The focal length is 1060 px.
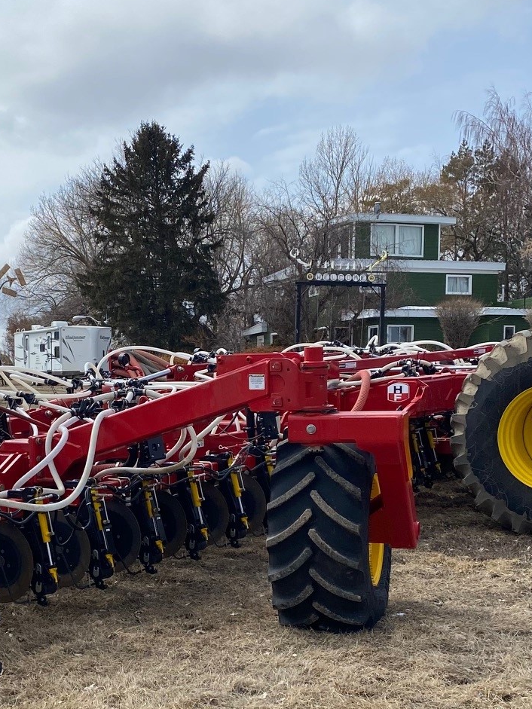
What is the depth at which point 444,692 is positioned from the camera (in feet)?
13.9

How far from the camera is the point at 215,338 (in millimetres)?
37232

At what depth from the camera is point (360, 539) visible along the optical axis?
5051 mm

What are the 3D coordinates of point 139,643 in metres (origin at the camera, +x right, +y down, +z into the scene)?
(-0.61, 1.41, 5.05)

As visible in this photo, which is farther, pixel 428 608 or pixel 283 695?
pixel 428 608

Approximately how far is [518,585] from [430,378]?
7.43 ft

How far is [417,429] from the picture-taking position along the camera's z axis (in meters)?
9.51

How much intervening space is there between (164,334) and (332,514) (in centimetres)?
3154

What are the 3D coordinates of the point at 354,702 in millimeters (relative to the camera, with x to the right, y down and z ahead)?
(350, 1360, 4092)

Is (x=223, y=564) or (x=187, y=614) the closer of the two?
(x=187, y=614)

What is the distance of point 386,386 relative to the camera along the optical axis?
745cm

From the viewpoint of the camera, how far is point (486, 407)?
25.5 feet

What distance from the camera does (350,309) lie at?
3398 cm

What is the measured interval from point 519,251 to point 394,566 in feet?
125

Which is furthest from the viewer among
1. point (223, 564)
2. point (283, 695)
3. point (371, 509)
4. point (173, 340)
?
point (173, 340)

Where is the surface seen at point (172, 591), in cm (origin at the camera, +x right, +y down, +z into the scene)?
(-55, 141, 619)

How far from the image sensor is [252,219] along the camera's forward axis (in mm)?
39791

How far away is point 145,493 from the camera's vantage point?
22.2ft

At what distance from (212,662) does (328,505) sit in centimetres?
93

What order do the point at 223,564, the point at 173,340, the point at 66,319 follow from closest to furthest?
the point at 223,564, the point at 173,340, the point at 66,319

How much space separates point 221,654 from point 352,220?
32.7m

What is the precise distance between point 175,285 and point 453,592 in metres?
31.0

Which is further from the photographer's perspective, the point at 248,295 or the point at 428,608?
the point at 248,295
